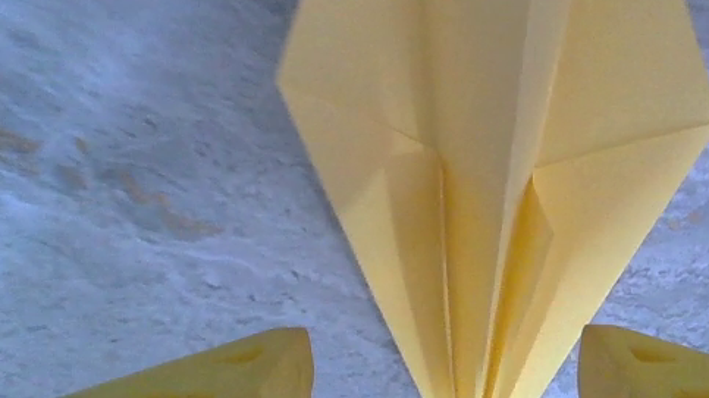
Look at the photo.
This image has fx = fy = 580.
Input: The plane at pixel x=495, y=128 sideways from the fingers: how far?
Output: I'd say 1.3 cm to the right.
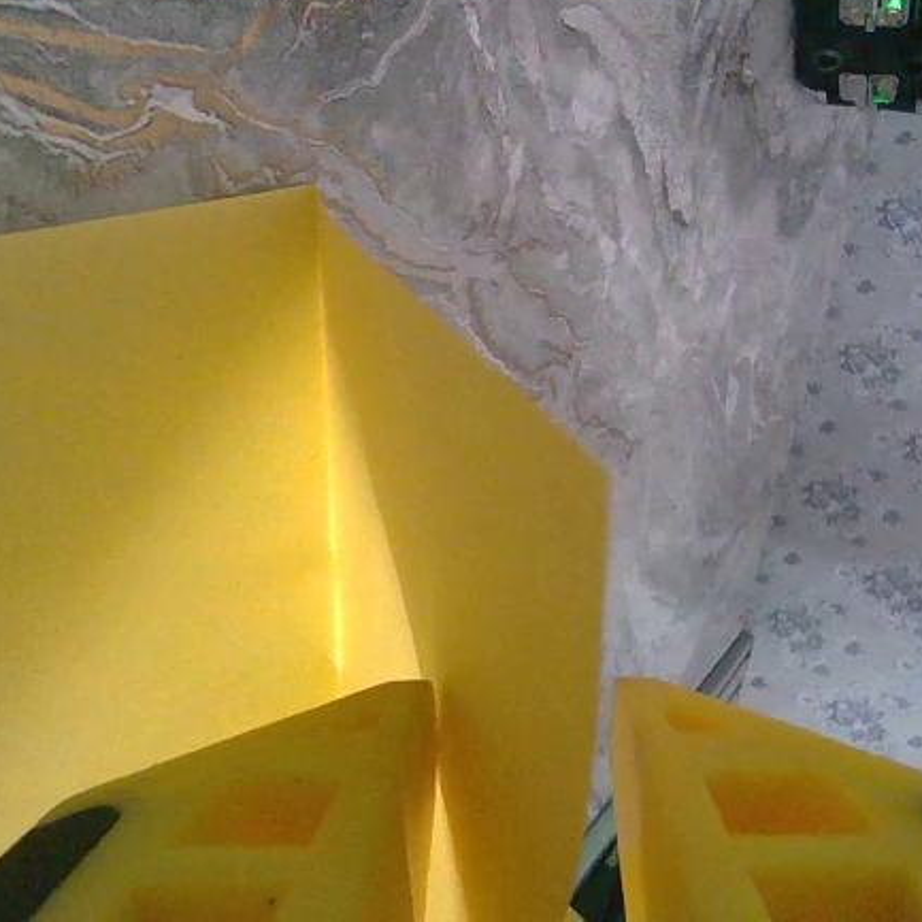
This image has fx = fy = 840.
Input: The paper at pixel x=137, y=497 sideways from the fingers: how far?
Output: I'd say 5.2 cm to the left.
